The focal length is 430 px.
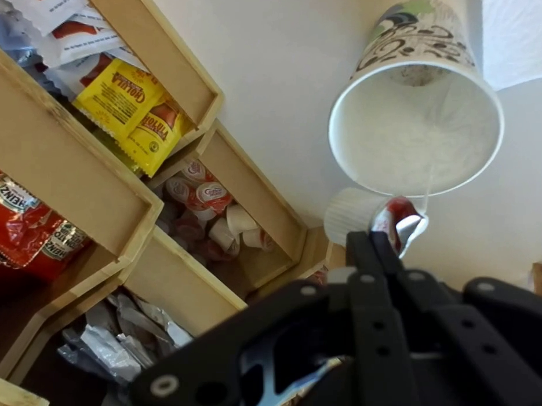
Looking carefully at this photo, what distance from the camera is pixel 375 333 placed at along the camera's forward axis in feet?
0.304

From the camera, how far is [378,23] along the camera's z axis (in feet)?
0.905

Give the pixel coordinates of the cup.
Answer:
[412, 132]

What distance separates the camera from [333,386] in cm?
8.7

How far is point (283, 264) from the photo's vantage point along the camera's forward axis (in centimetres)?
47.2

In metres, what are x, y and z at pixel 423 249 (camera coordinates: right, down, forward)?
(0.171, 0.053, 0.467)

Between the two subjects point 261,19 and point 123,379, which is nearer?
point 261,19

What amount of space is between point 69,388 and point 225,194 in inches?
8.24

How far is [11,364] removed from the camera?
25.9 centimetres

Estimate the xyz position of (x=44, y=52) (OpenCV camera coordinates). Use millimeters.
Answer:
(-140, -93, 272)

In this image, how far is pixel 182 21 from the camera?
0.340 metres

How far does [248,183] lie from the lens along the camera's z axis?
0.424 m

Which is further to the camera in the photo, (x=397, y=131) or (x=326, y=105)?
(x=326, y=105)

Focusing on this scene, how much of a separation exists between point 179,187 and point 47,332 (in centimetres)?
18.2

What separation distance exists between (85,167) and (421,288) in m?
0.212

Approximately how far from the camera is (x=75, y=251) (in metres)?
0.285

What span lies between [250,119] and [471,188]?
21.4 centimetres

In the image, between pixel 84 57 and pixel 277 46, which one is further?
pixel 277 46
